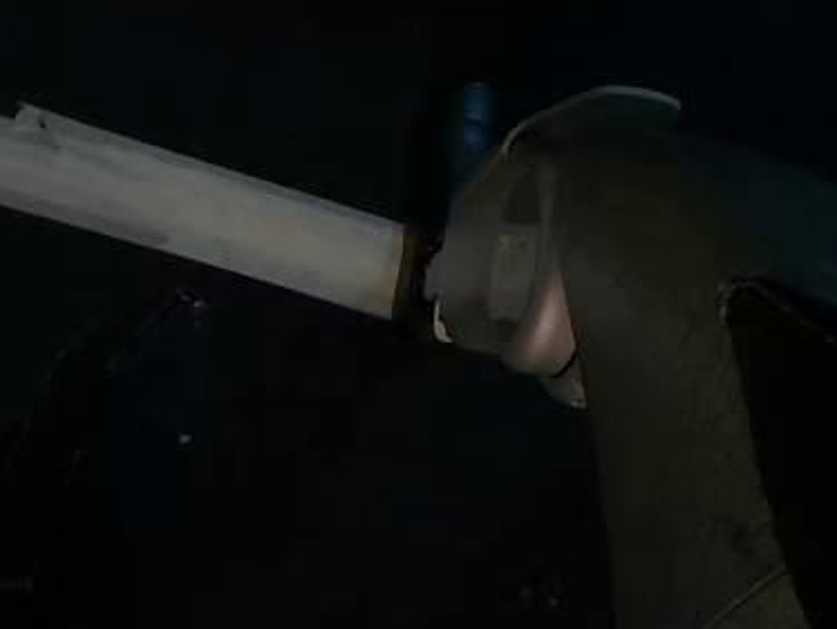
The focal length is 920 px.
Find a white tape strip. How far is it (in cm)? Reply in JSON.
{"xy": [168, 202], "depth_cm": 63.4}
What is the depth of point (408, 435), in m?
0.681
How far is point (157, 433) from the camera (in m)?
0.093
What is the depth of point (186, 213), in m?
0.636
